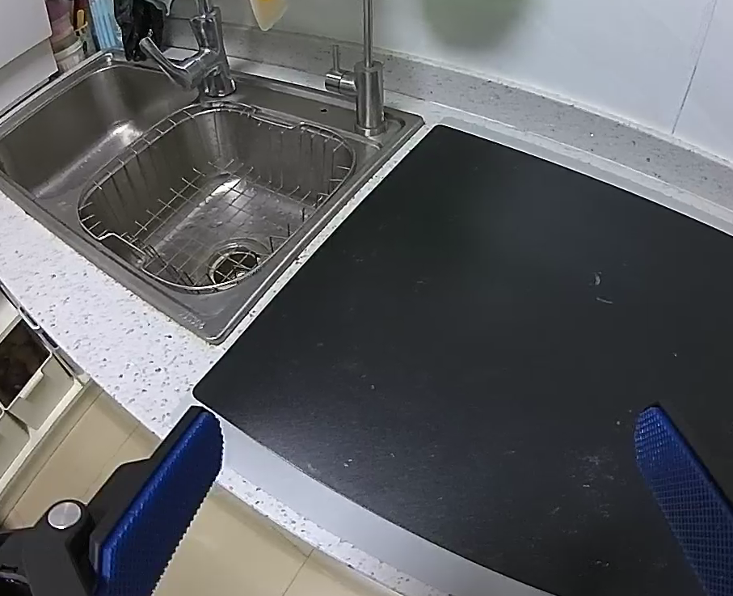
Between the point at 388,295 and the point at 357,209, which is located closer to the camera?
the point at 388,295

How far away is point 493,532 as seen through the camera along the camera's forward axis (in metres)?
0.309

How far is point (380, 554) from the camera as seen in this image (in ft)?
1.005

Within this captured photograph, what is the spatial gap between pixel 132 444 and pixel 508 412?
117.4 cm

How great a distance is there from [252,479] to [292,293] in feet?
0.569

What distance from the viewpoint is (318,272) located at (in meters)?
0.462

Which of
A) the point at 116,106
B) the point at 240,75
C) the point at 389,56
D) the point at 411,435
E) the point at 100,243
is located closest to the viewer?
the point at 411,435

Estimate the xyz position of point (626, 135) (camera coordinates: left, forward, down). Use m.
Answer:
(-0.311, 0.517, -0.196)

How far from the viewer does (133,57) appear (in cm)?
81.4

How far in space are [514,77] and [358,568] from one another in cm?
56.2

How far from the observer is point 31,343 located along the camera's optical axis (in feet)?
3.836

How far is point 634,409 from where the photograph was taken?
35.6cm

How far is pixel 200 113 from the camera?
2.213ft

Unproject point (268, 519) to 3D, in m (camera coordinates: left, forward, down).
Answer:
(0.073, 0.329, 0.159)

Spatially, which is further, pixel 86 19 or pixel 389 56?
pixel 86 19

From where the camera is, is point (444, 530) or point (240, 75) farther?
point (240, 75)

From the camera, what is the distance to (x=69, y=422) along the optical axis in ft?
4.017

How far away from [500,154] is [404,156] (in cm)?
11.7

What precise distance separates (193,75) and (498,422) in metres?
0.597

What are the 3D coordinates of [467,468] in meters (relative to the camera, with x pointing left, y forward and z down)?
(-0.071, 0.340, 0.124)

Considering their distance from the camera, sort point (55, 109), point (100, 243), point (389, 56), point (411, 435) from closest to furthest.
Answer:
point (411, 435) < point (100, 243) < point (389, 56) < point (55, 109)

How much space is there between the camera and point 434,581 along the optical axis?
291mm

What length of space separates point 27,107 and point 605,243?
1.026m
